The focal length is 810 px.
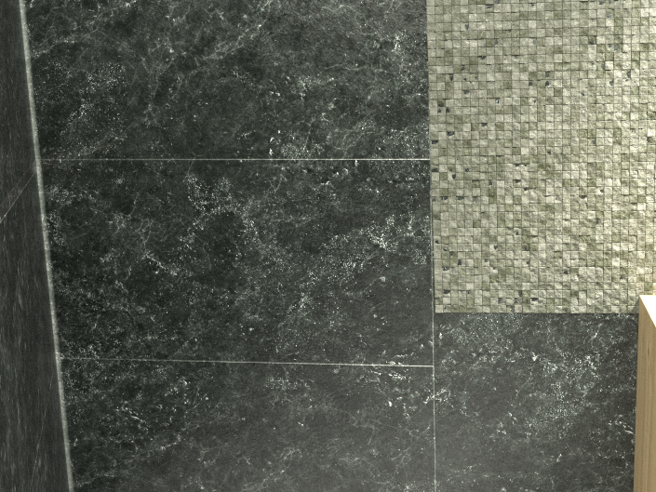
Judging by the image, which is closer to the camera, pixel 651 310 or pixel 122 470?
pixel 651 310

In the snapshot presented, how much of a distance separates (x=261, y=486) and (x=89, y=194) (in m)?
0.92

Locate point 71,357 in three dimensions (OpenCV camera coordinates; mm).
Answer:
(-696, 303, 2372)

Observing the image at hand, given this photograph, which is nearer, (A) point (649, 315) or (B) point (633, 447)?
(A) point (649, 315)

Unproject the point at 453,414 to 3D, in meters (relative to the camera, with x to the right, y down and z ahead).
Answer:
(0.33, 0.45, 2.17)

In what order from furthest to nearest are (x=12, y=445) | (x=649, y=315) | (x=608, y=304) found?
(x=608, y=304), (x=649, y=315), (x=12, y=445)

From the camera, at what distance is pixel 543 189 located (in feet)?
6.46

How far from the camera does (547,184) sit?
1.96 m

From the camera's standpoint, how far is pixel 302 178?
2.10 meters

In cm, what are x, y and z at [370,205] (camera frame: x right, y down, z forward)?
(11, -10, 208)

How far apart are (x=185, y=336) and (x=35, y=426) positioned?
52 cm

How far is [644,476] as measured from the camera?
1920mm

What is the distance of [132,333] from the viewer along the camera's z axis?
7.59 feet

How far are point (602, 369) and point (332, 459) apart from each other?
77 centimetres

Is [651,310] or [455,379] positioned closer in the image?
[651,310]

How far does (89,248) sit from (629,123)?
4.74 ft

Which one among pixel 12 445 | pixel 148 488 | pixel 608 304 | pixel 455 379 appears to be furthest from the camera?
pixel 148 488

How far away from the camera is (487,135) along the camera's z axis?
6.47 feet

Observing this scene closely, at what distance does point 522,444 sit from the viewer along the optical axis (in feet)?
7.03

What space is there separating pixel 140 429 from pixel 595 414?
125 centimetres

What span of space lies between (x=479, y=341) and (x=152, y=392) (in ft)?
3.00

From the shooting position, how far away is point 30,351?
6.02 feet

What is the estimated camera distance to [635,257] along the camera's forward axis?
6.42 ft
